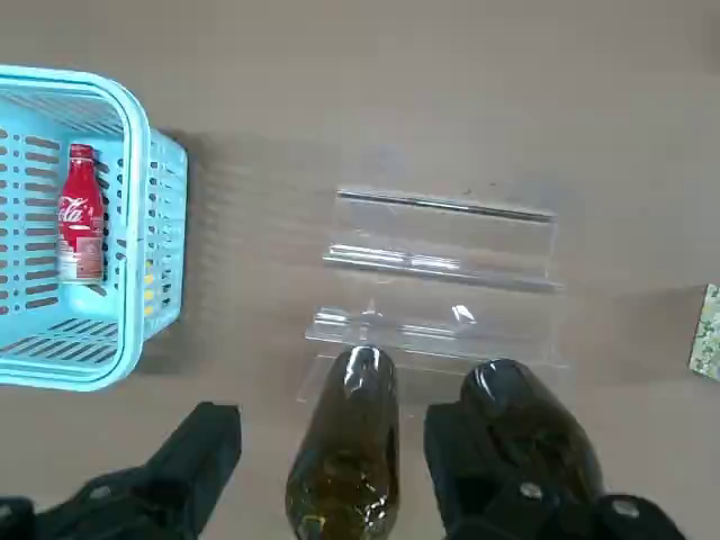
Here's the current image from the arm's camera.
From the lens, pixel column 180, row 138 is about 0.595 m away.
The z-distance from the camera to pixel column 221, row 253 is 0.611 m.
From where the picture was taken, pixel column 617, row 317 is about 0.593 m away.
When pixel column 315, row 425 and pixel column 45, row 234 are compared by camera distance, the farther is pixel column 45, row 234.
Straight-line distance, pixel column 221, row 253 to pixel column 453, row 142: 0.354 m.
